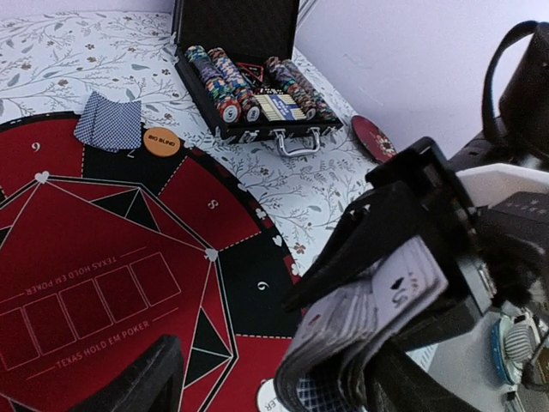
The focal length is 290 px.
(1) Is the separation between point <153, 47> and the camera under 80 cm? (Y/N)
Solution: Y
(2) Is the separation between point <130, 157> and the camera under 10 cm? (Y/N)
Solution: N
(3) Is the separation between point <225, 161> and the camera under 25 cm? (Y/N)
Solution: N
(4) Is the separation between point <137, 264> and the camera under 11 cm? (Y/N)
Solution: N
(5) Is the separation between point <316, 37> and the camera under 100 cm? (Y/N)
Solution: Y
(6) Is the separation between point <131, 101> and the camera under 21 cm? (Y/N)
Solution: N
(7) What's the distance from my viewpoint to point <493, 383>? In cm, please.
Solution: 46.2 cm
